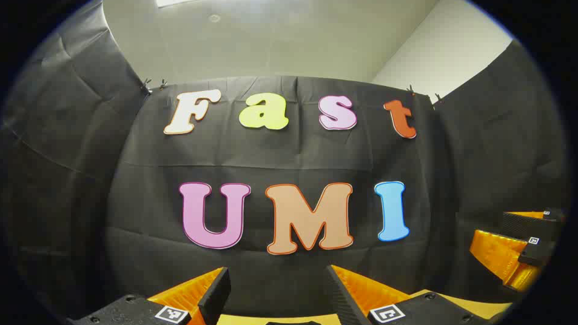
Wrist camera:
Pixel (189, 143) has a depth from the camera of 820 millimeters.
In this photo, of pixel (428, 238) and pixel (144, 65), the more distant one is pixel (144, 65).
From where the picture was taken, pixel (389, 193) is about 708 millimeters away.
Judging by eye, pixel (367, 301) is 81 millimeters from the camera.
The depth of pixel (280, 35) minus the depth of pixel (410, 109) comes out to 862 millimeters.
